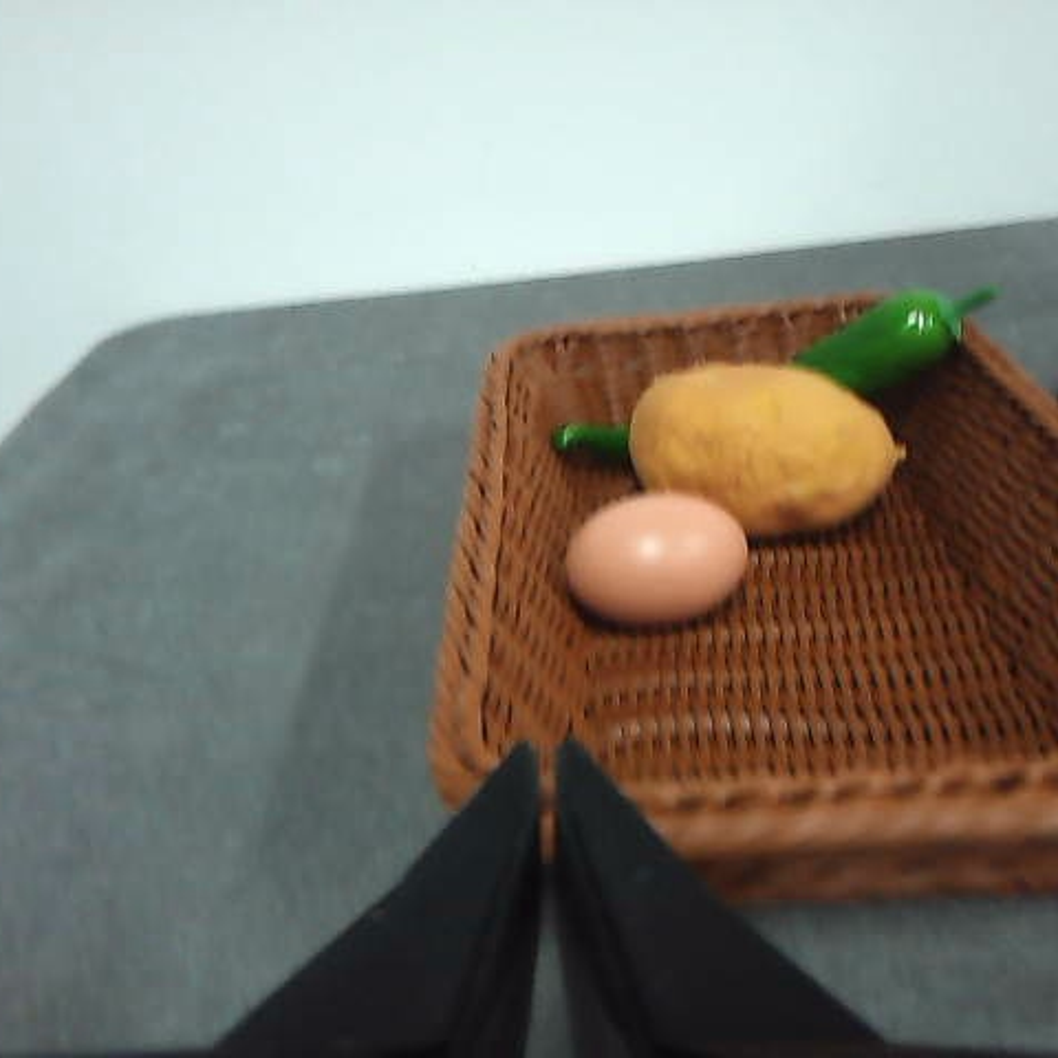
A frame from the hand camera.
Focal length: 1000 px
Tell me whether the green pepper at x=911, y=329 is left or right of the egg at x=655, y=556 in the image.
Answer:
right
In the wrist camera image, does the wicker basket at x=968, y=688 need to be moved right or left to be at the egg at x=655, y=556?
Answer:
left
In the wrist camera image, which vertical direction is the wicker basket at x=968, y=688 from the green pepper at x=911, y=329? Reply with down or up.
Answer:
down
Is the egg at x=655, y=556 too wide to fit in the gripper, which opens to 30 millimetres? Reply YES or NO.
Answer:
YES
